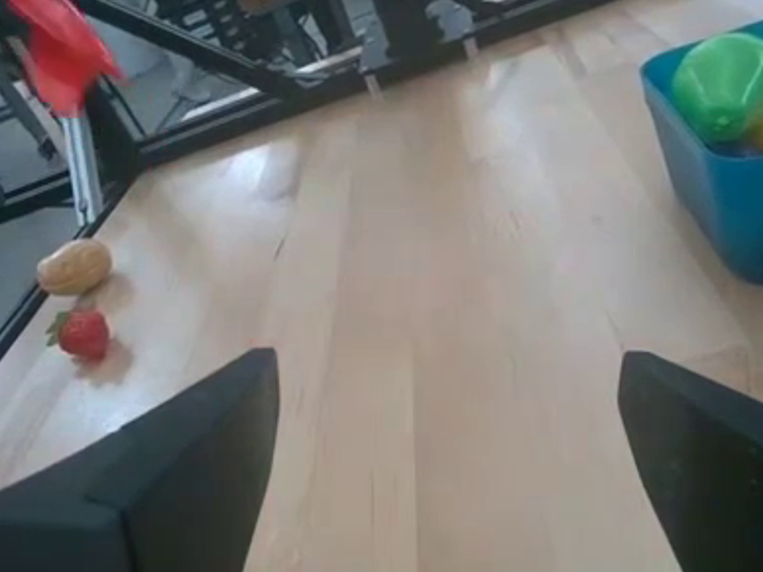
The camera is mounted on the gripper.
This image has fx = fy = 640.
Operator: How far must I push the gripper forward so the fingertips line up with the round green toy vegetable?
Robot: 20.9 centimetres
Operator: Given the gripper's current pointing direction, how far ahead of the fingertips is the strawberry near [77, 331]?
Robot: 28.4 centimetres
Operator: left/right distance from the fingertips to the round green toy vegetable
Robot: 14.0 centimetres to the right
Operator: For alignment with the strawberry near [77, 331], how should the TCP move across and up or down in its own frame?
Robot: 22.2 centimetres to the left; 12.2 centimetres down
